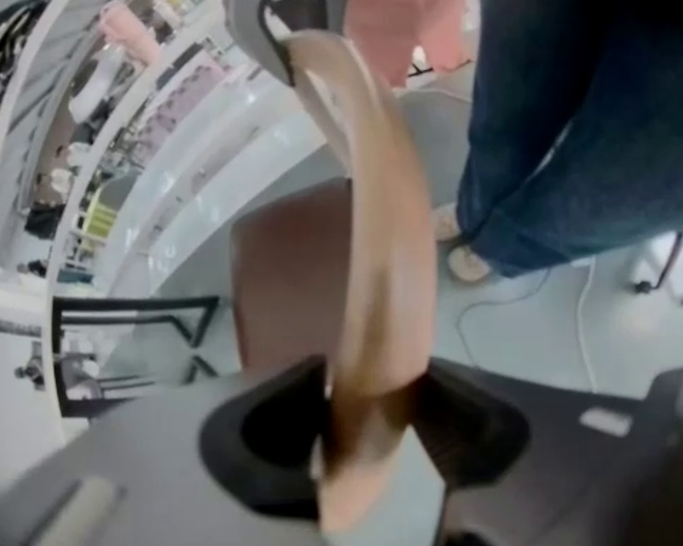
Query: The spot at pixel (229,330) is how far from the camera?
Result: ~99.2 cm
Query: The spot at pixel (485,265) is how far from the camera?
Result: ~61.5 cm
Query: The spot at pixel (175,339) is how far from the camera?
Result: ~115.6 cm
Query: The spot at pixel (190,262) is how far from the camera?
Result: ~120.5 cm
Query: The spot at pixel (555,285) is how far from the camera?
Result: ~53.7 cm
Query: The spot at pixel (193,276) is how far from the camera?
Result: ~116.9 cm
